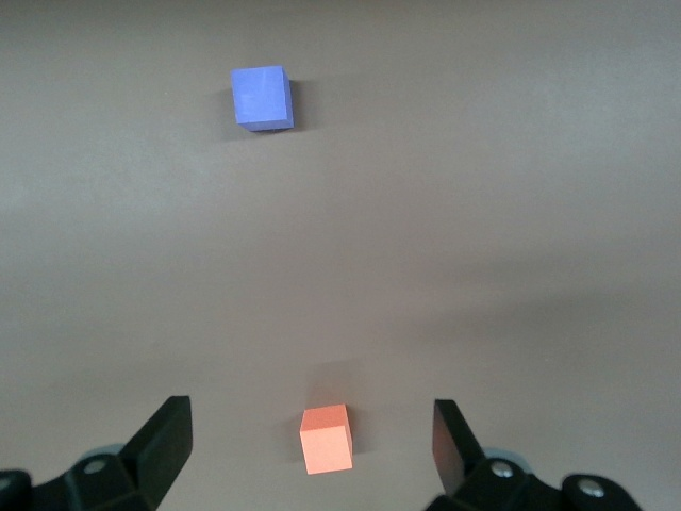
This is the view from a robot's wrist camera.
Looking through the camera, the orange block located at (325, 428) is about 540 millimetres away.
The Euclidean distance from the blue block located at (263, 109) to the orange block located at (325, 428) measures 407 millimetres.
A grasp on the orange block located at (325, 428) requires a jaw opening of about 65 millimetres.
